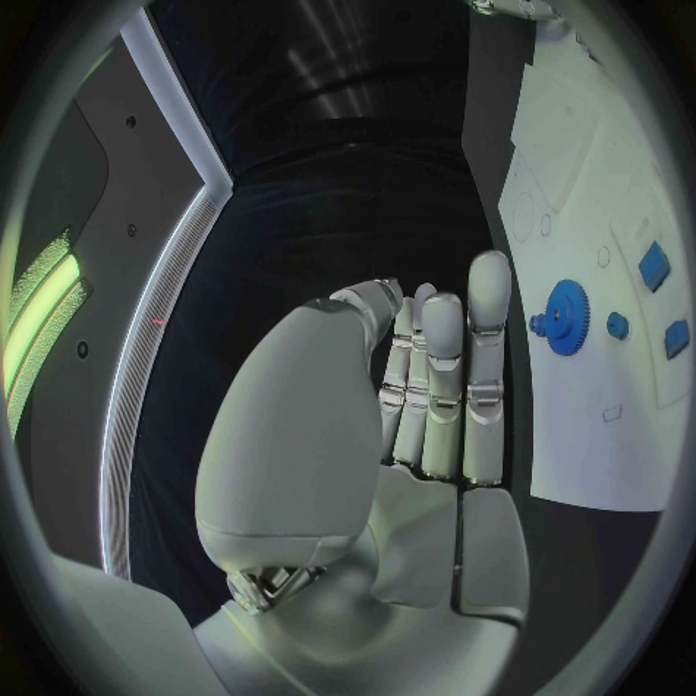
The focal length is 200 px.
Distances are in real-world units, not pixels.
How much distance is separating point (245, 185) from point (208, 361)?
1.220 metres

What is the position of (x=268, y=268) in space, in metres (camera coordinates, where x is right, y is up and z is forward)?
(-0.385, 0.307, 0.905)

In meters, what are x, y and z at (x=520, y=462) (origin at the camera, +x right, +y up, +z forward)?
(0.254, -0.135, 0.211)

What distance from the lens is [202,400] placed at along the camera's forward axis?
0.790 meters

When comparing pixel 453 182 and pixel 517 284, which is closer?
pixel 517 284

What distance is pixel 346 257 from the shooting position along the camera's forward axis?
31.45 inches

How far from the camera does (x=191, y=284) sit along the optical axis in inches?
42.83

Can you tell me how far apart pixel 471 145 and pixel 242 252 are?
3.709 feet

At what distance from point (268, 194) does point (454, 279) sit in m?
1.216

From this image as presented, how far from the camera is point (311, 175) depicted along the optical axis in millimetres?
1067

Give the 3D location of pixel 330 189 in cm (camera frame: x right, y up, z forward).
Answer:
(-9.9, 69.3, 96.9)

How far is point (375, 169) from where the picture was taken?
0.929 meters

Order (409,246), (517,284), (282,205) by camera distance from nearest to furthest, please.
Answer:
(517,284) < (409,246) < (282,205)

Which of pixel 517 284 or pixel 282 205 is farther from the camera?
pixel 282 205

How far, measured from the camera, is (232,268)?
996 millimetres

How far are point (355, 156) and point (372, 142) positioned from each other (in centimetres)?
15.8

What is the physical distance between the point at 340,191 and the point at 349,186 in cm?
5.0

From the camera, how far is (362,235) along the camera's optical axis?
811 mm

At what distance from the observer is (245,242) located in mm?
1036

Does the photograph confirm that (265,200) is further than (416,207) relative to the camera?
Yes

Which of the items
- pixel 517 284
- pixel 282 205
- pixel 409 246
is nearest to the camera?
pixel 517 284

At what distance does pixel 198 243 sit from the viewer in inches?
45.92

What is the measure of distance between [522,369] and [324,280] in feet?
2.323
